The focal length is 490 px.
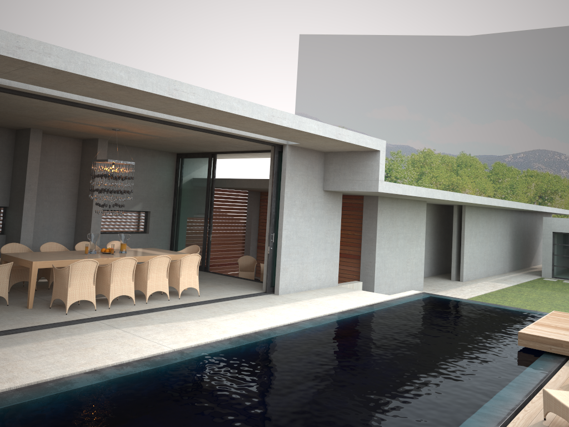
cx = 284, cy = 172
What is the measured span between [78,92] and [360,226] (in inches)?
383

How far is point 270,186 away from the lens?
11.0 m

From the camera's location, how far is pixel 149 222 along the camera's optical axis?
1372 centimetres

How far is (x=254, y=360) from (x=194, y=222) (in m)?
7.94

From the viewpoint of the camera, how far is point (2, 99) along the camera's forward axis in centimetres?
734

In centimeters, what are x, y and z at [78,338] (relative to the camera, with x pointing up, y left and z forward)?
(-222, 275, 656)

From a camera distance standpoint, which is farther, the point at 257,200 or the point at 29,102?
the point at 257,200

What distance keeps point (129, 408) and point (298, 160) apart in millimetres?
7211

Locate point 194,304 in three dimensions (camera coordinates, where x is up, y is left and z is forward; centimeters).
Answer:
(-243, 166, 900)

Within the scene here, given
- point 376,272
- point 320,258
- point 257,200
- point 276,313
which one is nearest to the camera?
point 276,313

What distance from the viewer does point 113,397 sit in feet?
15.5

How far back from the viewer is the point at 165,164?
1412 cm

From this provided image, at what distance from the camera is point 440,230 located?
2110 centimetres

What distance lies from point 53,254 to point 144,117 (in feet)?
10.6

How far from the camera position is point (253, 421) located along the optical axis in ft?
14.4

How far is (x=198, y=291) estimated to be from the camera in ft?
32.1

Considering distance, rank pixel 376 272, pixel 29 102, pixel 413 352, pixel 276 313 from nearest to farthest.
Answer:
pixel 413 352
pixel 29 102
pixel 276 313
pixel 376 272

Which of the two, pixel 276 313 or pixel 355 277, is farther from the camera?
pixel 355 277

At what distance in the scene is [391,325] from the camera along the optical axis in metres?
8.40

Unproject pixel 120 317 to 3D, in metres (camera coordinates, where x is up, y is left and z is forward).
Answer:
(-2.32, 2.61, 7.83)

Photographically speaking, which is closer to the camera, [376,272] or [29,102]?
[29,102]

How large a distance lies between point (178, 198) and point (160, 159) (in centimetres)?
123

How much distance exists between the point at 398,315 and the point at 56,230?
8057mm
